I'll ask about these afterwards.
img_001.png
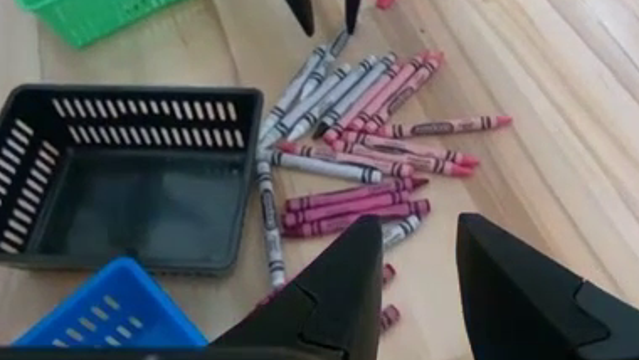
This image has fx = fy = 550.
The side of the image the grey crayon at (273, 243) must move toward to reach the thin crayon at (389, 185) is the right.
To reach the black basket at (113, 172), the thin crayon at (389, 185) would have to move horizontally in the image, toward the left.
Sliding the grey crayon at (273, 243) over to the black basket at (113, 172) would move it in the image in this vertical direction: up.
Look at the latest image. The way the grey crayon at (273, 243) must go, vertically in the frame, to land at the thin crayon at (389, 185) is up.
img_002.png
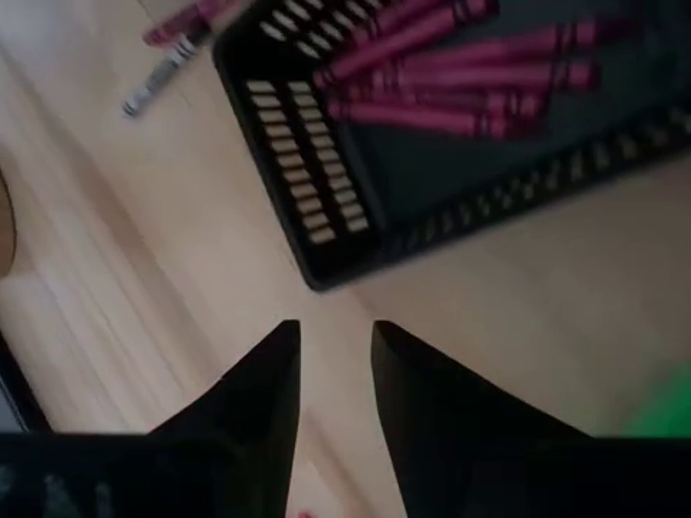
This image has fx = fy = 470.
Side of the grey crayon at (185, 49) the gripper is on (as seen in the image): right
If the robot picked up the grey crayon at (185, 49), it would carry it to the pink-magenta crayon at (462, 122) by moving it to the right in the frame.
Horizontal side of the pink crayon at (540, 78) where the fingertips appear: left
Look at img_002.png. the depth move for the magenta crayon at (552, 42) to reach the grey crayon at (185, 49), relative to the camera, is farther
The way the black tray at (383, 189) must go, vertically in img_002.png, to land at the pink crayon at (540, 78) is up.
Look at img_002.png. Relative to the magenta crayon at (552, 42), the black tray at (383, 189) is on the left in the image.
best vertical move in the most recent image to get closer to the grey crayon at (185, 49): up
